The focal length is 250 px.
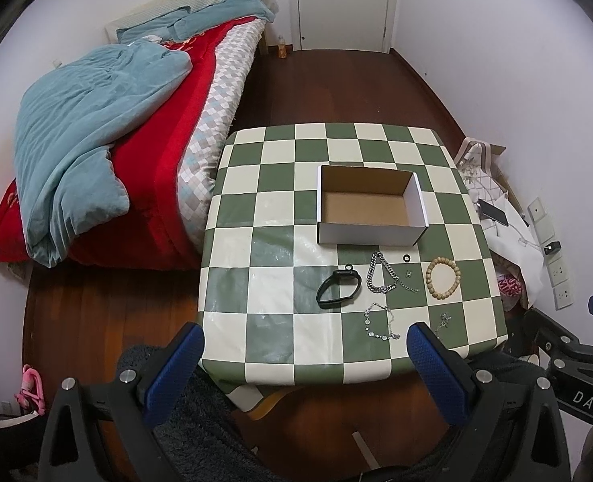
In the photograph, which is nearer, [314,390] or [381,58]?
[314,390]

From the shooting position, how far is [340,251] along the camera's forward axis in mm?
423

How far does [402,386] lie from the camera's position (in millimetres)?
667

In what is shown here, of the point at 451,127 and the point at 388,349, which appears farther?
the point at 451,127

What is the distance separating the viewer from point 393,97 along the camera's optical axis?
1388mm

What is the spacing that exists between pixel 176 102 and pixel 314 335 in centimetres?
76.3

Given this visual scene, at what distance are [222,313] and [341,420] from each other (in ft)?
1.93

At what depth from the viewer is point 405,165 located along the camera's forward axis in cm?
50.7

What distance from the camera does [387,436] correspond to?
1.931 ft

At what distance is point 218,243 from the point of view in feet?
1.46

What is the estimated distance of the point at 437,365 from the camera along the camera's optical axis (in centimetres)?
7.4

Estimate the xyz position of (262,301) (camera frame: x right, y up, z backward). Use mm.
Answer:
(-55, -98, -391)

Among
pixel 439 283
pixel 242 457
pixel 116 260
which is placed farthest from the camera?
pixel 116 260

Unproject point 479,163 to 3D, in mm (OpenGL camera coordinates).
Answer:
(755, 332, -783)

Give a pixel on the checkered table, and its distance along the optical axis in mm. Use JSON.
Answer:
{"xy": [262, 204], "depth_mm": 478}

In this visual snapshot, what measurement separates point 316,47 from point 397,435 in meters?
2.80

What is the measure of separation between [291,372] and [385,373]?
5.81 inches

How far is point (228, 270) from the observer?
0.42 m
